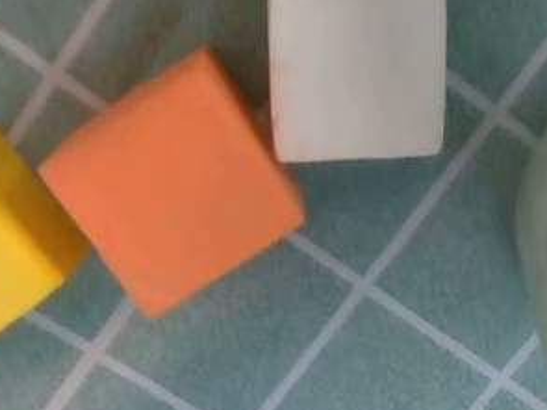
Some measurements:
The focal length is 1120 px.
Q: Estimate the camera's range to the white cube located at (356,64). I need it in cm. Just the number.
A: 21.2
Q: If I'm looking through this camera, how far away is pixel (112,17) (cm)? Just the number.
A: 24.0
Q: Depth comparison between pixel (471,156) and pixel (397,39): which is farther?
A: pixel (471,156)
